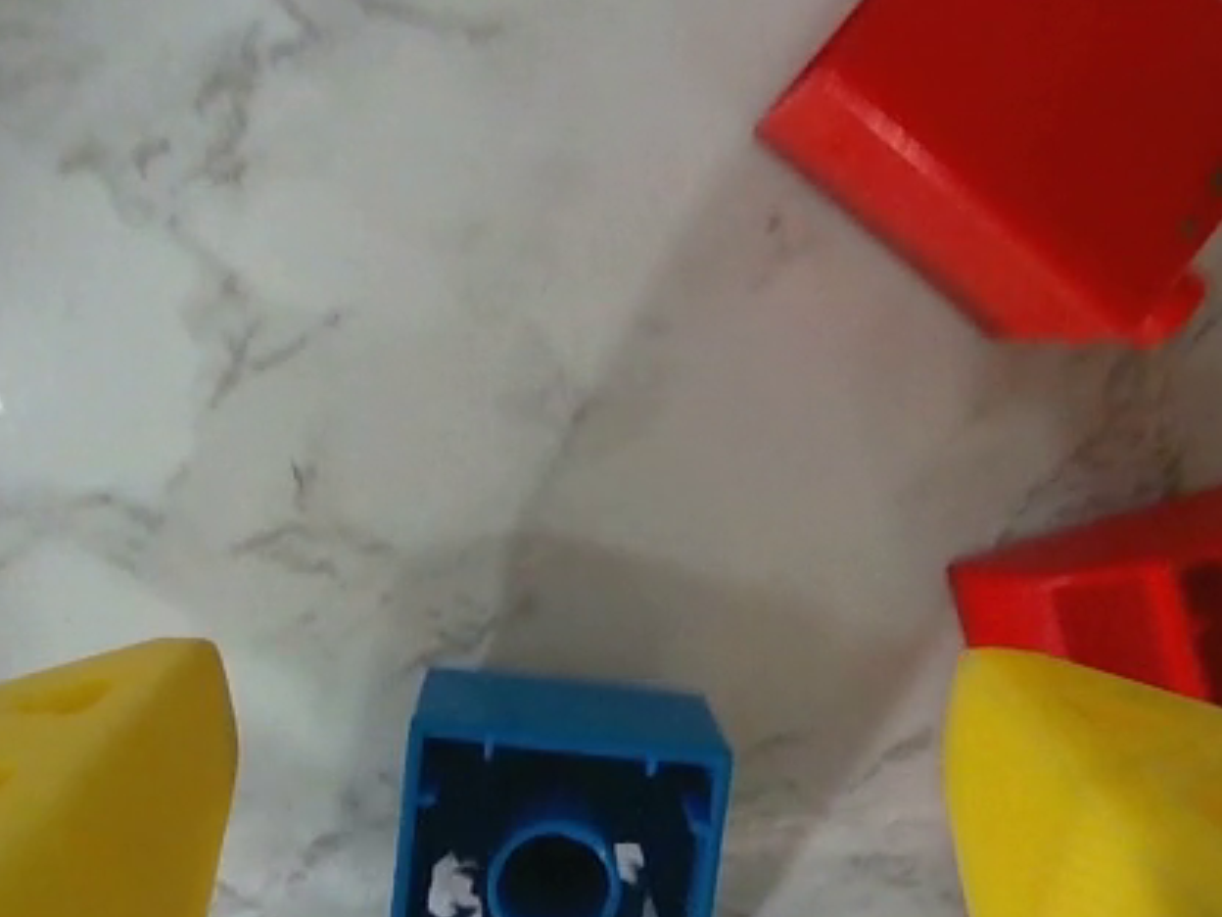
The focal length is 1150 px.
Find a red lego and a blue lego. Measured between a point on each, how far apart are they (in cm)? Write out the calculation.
Red lego: at (1041, 107), depth ≈ 10.5 cm
Blue lego: at (565, 803), depth ≈ 11.3 cm
Gap across the image ≈ 8.0 cm
Depth gap = 11.3 - 10.5 = 0.8 cm
Total distance = √(gap across the image² + depth gap²) = √(8.0² + 0.8²) = 8.0 cm
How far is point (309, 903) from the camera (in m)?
0.133
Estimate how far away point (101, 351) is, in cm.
13.2
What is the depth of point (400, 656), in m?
0.134
